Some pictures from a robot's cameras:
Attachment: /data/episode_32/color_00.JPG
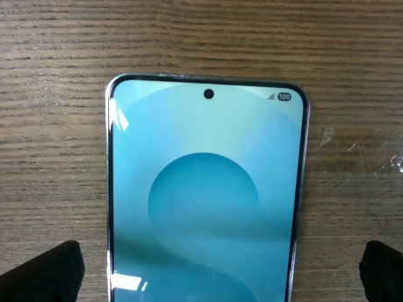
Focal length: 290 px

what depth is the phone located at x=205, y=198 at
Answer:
The camera is 11.0 centimetres from the phone located at x=205, y=198.
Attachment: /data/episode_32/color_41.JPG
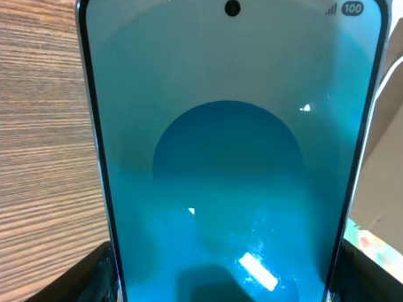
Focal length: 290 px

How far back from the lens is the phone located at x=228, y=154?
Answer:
Looks like 8.0 centimetres.
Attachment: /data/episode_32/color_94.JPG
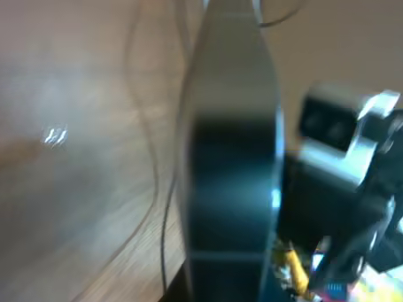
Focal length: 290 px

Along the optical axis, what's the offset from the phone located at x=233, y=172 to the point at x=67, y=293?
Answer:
19.8 centimetres behind.
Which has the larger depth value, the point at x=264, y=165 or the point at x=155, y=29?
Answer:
The point at x=155, y=29, by depth.
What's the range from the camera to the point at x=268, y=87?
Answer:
4.9 centimetres from the camera.
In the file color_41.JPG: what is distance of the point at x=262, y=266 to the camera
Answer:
I'd estimate 9.2 centimetres.
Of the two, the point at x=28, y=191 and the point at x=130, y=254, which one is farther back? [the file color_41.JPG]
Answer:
That would be the point at x=28, y=191.
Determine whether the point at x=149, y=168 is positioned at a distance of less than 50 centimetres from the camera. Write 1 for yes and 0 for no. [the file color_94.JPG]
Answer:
1
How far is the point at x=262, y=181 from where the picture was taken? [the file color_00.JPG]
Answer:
Roughly 10.7 centimetres from the viewpoint.
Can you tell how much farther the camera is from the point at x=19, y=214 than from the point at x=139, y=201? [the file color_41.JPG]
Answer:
By about 12.8 centimetres.
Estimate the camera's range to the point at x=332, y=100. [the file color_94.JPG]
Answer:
Roughly 17.9 centimetres from the viewpoint.
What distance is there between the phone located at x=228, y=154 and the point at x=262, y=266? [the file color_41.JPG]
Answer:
The distance is about 4.0 centimetres.
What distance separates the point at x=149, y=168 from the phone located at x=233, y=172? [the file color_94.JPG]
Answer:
I'd say 31.0 centimetres.
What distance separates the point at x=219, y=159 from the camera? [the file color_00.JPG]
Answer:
I'd say 10.7 centimetres.
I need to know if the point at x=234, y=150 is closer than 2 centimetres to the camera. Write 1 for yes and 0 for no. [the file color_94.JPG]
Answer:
0
